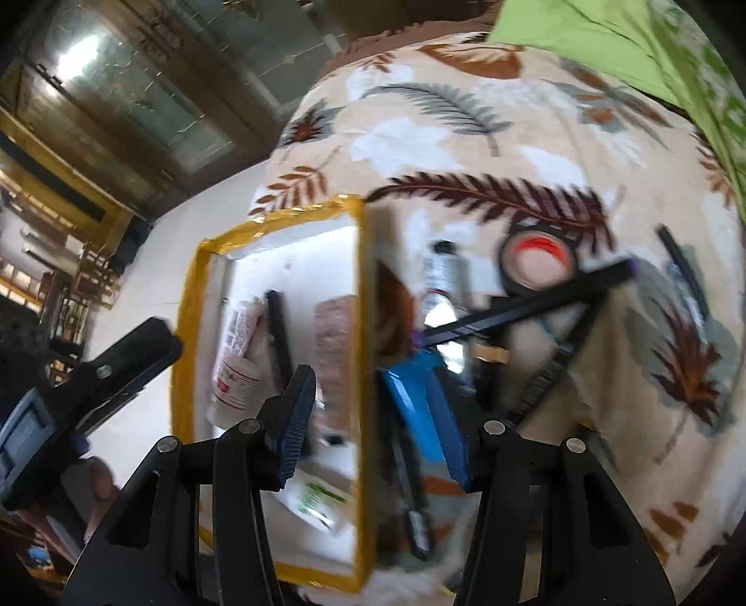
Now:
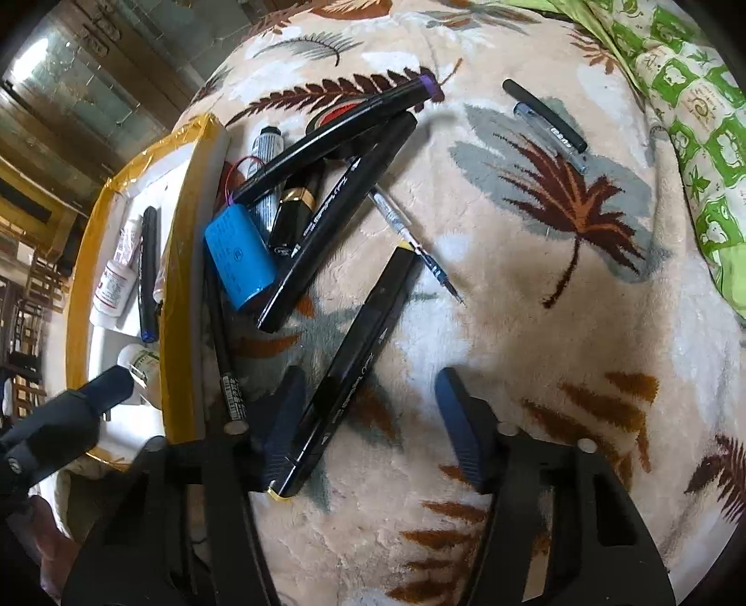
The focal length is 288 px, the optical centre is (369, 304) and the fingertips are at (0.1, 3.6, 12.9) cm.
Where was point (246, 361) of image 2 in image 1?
[429, 497]
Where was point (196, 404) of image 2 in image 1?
[373, 527]
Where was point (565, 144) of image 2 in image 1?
[696, 310]
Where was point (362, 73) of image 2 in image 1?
[530, 181]
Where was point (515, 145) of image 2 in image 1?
[664, 312]
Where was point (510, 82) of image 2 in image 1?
[664, 230]
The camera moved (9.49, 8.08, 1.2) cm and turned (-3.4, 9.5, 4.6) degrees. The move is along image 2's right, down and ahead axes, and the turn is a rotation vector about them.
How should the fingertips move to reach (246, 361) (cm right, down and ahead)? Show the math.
In image 1: (429, 497)
Lens distortion: too large to triangulate
Estimated depth ≈ 15.4 cm
Right of the camera ≈ -7.1 cm
Down from the camera ≈ 3.3 cm
Offset = (right, down, depth) - fingertips = (-7.1, 3.3, 15.4) - (0.1, 3.6, 12.9) = (-7.2, -0.3, 2.5) cm
Would the fingertips close on that exact spot? no
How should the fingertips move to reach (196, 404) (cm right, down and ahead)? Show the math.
In image 1: (373, 527)
Lens distortion: too large to triangulate
Estimated depth ≈ 14.4 cm
Right of the camera ≈ -10.4 cm
Down from the camera ≈ 6.0 cm
Offset = (right, down, depth) - fingertips = (-10.4, 6.0, 14.4) - (0.1, 3.6, 12.9) = (-10.5, 2.4, 1.5) cm
Would the fingertips close on that exact spot? no
